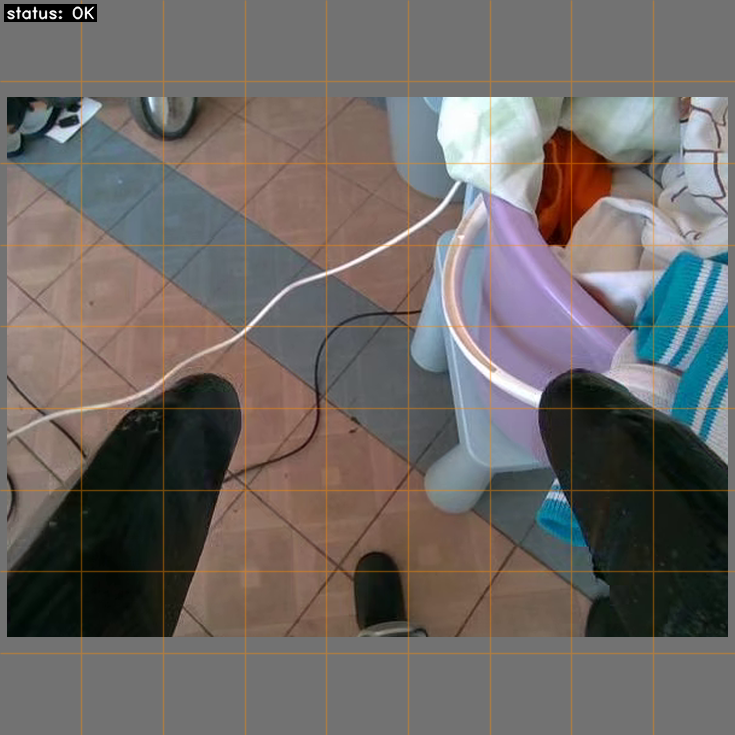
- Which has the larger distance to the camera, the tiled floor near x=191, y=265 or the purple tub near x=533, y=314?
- The tiled floor.
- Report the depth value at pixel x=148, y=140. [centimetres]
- 105.6 centimetres.
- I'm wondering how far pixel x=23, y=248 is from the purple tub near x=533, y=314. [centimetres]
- 111.7 centimetres.
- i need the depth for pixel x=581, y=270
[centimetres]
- 24.4 centimetres.
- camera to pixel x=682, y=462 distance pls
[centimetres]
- 6.4 centimetres.
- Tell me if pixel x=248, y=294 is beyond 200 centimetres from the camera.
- No.
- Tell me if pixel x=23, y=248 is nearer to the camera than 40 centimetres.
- No.
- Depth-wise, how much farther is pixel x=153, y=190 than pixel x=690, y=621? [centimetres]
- 95.2 centimetres.
